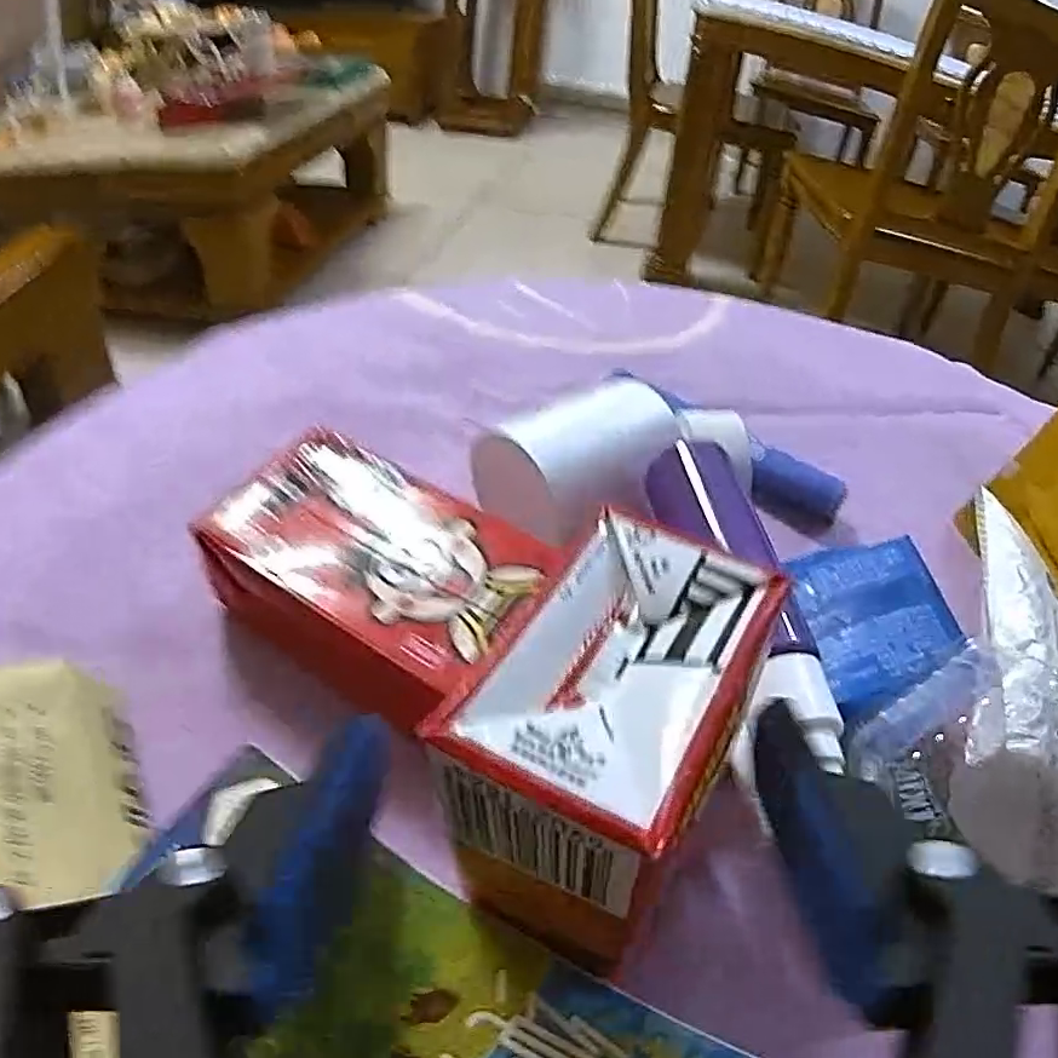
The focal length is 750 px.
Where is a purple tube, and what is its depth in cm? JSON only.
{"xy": [695, 493], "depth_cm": 19.7}
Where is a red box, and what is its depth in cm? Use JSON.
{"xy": [386, 585], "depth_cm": 16.0}
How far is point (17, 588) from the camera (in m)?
0.174
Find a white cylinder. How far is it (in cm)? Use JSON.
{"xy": [555, 465], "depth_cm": 19.7}
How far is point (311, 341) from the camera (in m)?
0.273
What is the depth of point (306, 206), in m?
1.833
